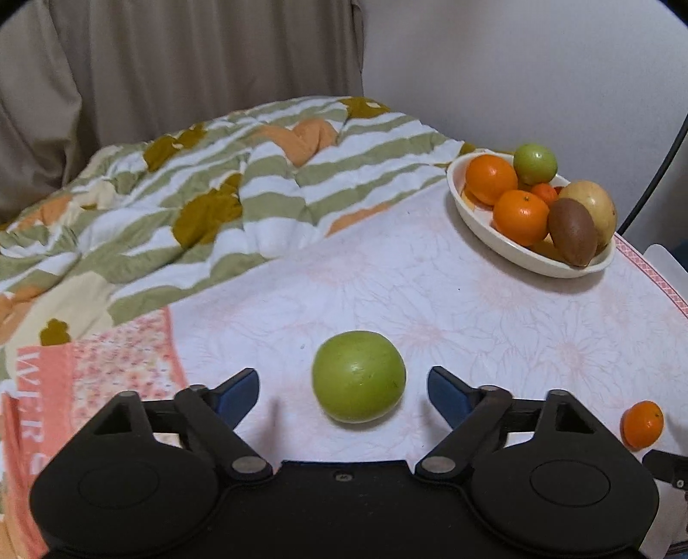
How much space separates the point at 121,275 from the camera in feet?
1.60

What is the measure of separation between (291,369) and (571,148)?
3.003 ft

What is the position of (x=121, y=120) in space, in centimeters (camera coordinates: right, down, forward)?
(-81.5, -66.0, 82.8)

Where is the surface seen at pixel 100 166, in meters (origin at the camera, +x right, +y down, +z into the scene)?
(-0.780, -0.428, 0.743)

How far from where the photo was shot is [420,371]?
0.21 metres

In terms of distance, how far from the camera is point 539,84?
610 millimetres

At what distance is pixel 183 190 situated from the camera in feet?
2.16

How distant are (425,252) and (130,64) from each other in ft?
4.00

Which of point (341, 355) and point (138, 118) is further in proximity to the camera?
point (138, 118)

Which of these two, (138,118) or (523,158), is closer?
(523,158)

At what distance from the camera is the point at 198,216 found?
569 millimetres

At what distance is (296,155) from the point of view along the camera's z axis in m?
0.72

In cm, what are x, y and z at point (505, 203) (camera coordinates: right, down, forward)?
(14.7, -8.8, 25.7)

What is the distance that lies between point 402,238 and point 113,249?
58.4 centimetres

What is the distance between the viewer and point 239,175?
66.9 centimetres

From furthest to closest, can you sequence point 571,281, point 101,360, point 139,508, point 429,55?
point 429,55 → point 571,281 → point 101,360 → point 139,508

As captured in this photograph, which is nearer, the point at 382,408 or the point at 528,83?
the point at 382,408

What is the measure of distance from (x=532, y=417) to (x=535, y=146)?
0.34 m

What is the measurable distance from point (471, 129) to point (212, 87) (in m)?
0.97

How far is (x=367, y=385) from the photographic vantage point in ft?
0.52

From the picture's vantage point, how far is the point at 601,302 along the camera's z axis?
0.788ft

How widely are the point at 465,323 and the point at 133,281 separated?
1.788ft

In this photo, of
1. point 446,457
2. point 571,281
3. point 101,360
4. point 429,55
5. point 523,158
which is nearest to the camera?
point 446,457
